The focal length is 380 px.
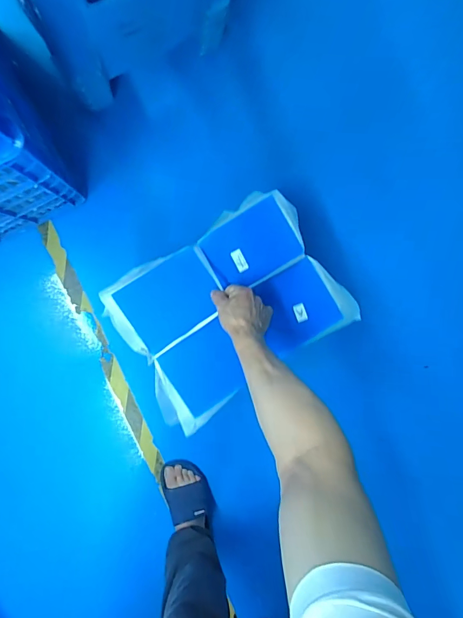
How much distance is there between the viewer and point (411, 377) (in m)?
1.269

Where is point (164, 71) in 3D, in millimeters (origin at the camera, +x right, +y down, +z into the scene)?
(-154, -545, 866)

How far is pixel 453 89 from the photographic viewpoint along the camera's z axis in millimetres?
1125

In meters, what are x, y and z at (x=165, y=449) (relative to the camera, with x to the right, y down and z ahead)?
(-0.187, 0.399, 1.068)

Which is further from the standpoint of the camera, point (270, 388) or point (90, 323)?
point (90, 323)

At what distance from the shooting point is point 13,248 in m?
0.906

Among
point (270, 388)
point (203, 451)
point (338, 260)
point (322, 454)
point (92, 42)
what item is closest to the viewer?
point (322, 454)

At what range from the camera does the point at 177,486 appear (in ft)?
3.251

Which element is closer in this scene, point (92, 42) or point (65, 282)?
point (92, 42)

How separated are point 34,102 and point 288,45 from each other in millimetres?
620

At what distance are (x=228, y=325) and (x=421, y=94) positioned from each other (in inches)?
42.51

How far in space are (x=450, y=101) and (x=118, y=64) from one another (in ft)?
3.196

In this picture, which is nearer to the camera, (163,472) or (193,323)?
(193,323)

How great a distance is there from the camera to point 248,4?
915 millimetres

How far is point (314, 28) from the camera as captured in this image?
925mm

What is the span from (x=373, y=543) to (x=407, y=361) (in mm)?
1023

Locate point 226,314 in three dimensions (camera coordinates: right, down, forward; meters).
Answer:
(-0.007, 0.009, 0.591)

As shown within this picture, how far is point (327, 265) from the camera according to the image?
1291 millimetres

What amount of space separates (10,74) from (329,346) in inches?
50.19

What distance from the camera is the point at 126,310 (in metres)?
0.666

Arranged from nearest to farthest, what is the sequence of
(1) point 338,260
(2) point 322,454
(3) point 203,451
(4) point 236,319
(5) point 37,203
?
(2) point 322,454 → (4) point 236,319 → (5) point 37,203 → (3) point 203,451 → (1) point 338,260

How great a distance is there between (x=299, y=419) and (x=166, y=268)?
0.398 meters

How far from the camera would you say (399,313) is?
4.088 feet
